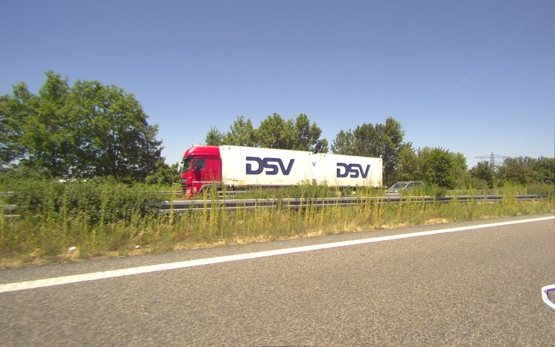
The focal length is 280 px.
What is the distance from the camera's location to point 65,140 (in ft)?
82.8

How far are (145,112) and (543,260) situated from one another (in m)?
30.4

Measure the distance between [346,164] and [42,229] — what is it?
2342 cm

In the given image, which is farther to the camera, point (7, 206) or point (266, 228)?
point (266, 228)

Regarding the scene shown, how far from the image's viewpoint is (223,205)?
7531 mm

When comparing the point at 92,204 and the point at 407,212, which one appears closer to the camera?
the point at 92,204

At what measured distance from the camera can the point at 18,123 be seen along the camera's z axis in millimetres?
23829

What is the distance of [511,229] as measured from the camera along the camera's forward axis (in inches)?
339

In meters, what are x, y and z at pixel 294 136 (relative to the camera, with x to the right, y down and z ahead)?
(1.89, -4.81, 36.95)

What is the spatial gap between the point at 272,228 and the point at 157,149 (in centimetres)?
2544

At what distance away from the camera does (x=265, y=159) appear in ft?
71.3

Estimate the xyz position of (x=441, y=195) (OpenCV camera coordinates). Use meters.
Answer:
(7.37, 0.85, 12.94)

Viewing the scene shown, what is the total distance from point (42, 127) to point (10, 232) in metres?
22.5

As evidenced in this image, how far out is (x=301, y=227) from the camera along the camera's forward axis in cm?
765

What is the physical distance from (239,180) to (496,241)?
1592 centimetres

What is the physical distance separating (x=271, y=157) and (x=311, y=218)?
13723 mm

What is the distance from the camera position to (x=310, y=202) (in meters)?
8.86

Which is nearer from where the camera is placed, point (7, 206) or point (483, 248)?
point (7, 206)

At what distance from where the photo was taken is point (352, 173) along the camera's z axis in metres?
26.5

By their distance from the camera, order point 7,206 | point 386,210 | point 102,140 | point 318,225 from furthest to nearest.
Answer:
point 102,140 → point 386,210 → point 318,225 → point 7,206

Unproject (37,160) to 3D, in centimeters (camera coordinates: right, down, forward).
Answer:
(-1976, -117, 2318)

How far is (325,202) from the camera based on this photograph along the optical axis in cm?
914

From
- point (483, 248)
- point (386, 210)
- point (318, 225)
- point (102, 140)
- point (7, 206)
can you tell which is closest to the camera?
point (7, 206)
